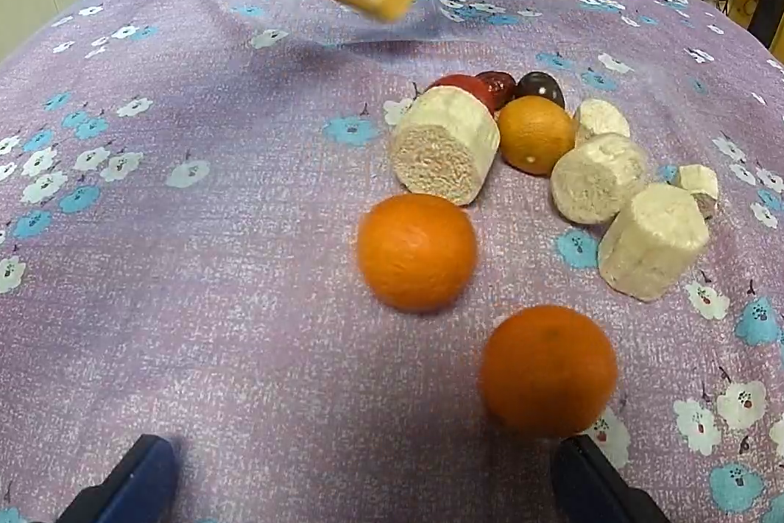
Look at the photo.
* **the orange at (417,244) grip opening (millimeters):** 32
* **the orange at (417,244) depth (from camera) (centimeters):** 11.3
